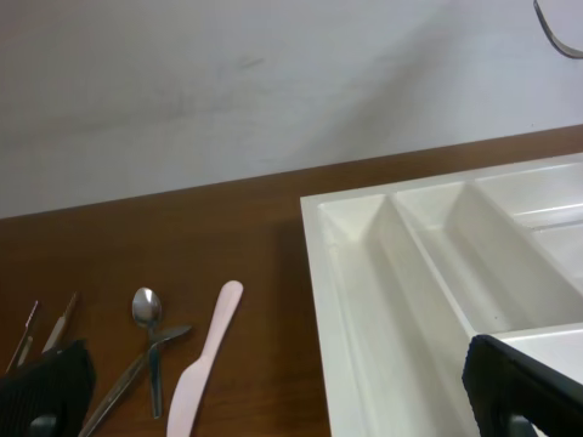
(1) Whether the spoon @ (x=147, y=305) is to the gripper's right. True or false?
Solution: False
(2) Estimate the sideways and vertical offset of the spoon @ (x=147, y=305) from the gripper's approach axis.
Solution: Left 5.0 in, down 6.4 in
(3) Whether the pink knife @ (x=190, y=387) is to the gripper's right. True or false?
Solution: False
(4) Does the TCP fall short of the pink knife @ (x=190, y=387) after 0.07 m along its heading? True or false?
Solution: True
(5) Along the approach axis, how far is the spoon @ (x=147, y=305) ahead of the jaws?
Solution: Around 8.8 in
